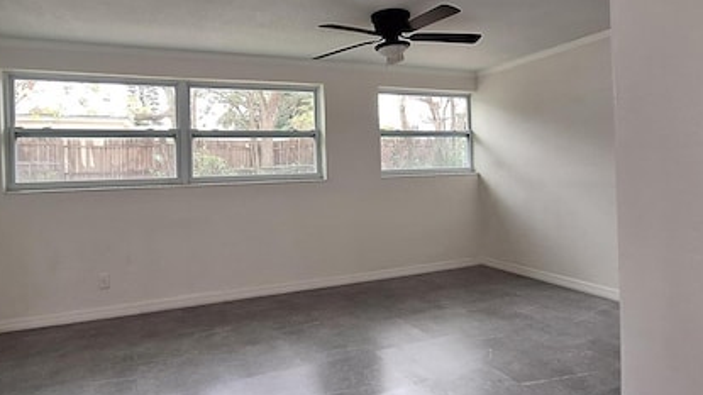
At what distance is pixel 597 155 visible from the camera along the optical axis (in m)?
4.05

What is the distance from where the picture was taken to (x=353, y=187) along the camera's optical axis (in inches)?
182

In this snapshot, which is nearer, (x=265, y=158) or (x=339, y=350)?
(x=339, y=350)

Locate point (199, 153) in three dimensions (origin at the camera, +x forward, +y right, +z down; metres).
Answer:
(3.99, -1.43, -0.42)

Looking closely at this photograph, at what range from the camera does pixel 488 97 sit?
5.13 meters

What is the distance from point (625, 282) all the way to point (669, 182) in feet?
0.57

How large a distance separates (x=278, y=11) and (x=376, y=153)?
2140mm

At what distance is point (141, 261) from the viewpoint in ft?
12.2

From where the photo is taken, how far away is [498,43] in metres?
3.99

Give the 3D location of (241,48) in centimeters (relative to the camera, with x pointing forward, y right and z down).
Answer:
(377, -99, -133)

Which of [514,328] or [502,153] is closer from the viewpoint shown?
[514,328]

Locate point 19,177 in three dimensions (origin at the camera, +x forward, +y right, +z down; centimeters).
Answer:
(340, -269, -17)

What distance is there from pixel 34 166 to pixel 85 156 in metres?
0.38

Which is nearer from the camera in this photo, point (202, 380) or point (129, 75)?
point (202, 380)

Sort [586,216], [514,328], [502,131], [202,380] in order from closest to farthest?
[202,380] → [514,328] → [586,216] → [502,131]

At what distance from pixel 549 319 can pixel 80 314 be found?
3749 mm

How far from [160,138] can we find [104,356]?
1843 millimetres

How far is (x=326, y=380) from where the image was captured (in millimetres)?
2579

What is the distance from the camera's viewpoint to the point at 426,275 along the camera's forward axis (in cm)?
493

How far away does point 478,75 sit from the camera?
521 centimetres

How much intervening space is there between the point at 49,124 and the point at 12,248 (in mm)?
1021

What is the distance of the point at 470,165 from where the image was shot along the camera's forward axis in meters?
5.44

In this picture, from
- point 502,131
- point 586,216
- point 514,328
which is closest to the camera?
point 514,328
